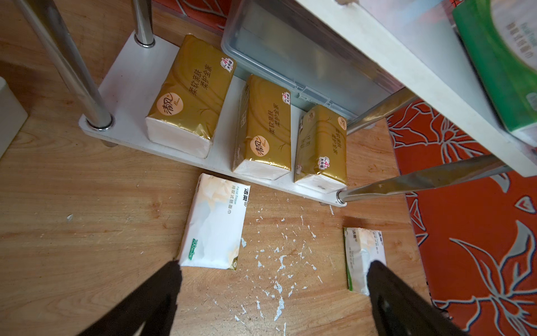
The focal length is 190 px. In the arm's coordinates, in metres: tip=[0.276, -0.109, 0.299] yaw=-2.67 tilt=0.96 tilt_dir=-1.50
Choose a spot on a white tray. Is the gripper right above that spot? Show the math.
White tray: pixel (129, 88)
Spot straight below the gripper: (197, 253)
Gap right in the picture: about -0.134 m
Gap up in the picture: about 0.223 m
Picture right, in the arm's axes = (cos(yaw), sin(yaw)) = (cos(-2.67), sin(-2.67)) = (-0.891, -0.454)
Picture up, in the arm's axes = (-sin(yaw), cos(yaw)) = (0.454, -0.891)
Move = gap right * picture right + gap up * picture up = -0.134 * (-0.891, -0.454) + 0.223 * (0.454, -0.891) = (0.221, -0.138) m
New position = tip + move = (0.276, -0.109) + (0.221, -0.138) = (0.497, -0.247) m
Distance to move = sqrt(0.221^2 + (-0.138)^2) = 0.261 m
Lined up (within 0.02 m)? 0.261 >= 0.02, so no
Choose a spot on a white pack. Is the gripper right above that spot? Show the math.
White pack: pixel (213, 230)
Spot straight below the gripper: (197, 253)
Gap right in the picture: about 0.019 m
Gap up in the picture: about 0.031 m
Picture right, in the arm's axes = (cos(yaw), sin(yaw)) = (cos(-2.67), sin(-2.67)) = (-0.891, -0.454)
Picture up, in the arm's axes = (-sin(yaw), cos(yaw)) = (0.454, -0.891)
Move = gap right * picture right + gap up * picture up = 0.019 * (-0.891, -0.454) + 0.031 * (0.454, -0.891) = (-0.003, -0.036) m
New position = tip + move = (0.276, -0.109) + (-0.003, -0.036) = (0.273, -0.145) m
Distance to move = sqrt((-0.003)^2 + (-0.036)^2) = 0.036 m
Lined up (within 0.02 m)? 0.036 >= 0.02, so no
